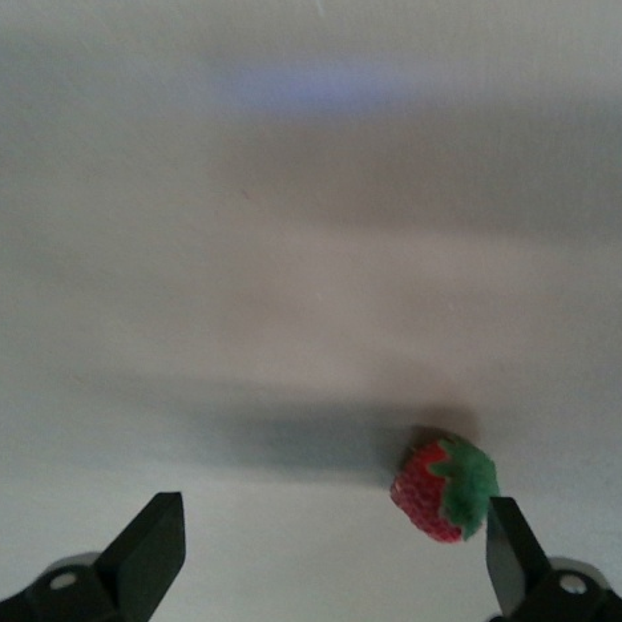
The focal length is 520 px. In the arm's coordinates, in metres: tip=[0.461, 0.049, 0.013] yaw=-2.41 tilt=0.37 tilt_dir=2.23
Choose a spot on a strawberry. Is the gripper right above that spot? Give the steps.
Strawberry: at (443, 488)
Where the gripper would land: (344, 458)
Error right in the image: about 0.032 m
Error up in the image: about 0.007 m (measured parallel to the ground, though from here the point appears below the landing spot)
Image right, in the arm's axes = (cos(yaw), sin(yaw)) = (cos(-2.41), sin(-2.41)) = (-0.744, -0.668)
Image up, in the arm's axes = (-sin(yaw), cos(yaw)) = (0.668, -0.744)
Move = error right * image right + error up * image up = 0.032 * (-0.744, -0.668) + 0.007 * (0.668, -0.744) = (-0.019, -0.027) m
Target = tip + move = (0.461, 0.049) + (-0.019, -0.027) = (0.442, 0.022) m
Length of the move = sqrt((-0.019)^2 + (-0.027)^2) = 0.033 m
Lined up (within 0.02 m)? 0.033 >= 0.02, so no
